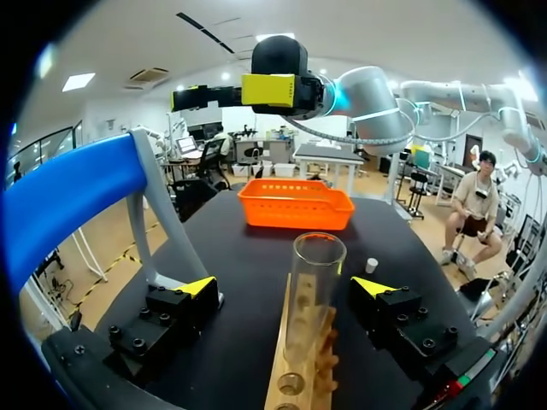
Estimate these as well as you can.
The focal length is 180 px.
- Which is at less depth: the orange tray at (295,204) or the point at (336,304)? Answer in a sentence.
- The point at (336,304) is nearer.
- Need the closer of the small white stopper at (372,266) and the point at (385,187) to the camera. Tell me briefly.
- Should be the small white stopper at (372,266).
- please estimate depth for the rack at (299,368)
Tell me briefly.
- Maybe 10.9 centimetres.
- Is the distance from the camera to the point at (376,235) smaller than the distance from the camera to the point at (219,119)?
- yes
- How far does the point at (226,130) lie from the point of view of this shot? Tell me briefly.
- 493.4 centimetres.
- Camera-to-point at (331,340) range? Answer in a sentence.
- The camera is 15.3 centimetres from the point at (331,340).
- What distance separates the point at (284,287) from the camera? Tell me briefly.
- Approximately 29.7 centimetres.
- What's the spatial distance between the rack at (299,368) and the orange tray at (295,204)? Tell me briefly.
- Looks like 35.4 centimetres.
